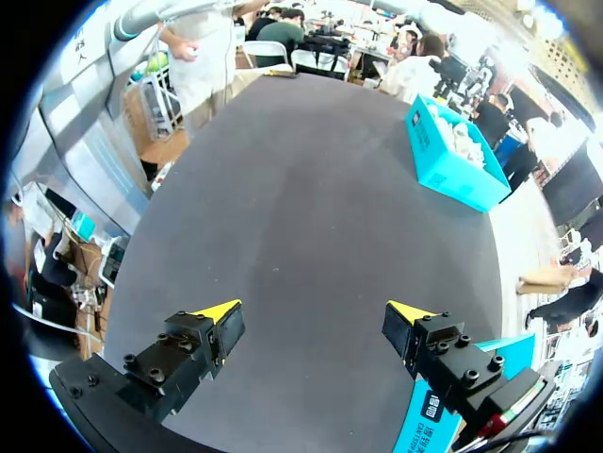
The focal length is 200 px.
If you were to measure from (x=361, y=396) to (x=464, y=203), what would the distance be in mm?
583

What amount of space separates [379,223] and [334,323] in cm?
22.1

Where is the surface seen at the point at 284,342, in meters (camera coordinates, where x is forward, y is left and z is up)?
(0.279, 0.049, -0.175)

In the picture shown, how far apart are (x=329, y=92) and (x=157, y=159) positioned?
5.356 ft

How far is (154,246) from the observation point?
30.8 cm

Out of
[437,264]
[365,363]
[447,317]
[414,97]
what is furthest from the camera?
[414,97]

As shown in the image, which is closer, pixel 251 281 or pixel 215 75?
pixel 251 281

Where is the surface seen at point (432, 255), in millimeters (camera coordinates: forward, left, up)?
(386, -264, -52)

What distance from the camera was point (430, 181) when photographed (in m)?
0.457

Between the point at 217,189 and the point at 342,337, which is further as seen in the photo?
the point at 217,189

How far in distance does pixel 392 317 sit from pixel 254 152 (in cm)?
46.3

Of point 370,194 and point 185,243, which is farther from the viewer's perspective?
point 370,194

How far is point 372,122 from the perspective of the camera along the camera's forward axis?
58.2 cm

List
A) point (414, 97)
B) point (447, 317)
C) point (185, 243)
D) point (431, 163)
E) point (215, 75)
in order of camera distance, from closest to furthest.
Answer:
1. point (447, 317)
2. point (185, 243)
3. point (431, 163)
4. point (215, 75)
5. point (414, 97)

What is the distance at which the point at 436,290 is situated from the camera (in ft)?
1.151

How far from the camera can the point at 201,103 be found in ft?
2.452

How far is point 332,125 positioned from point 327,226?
0.348 meters

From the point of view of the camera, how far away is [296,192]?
0.404 meters

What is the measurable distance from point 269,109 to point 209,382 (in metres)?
0.723

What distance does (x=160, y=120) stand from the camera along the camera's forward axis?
4.343 feet

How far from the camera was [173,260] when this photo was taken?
11.98 inches

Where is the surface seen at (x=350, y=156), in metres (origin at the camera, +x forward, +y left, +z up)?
(0.480, -0.093, 0.195)

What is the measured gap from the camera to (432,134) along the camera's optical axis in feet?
1.379
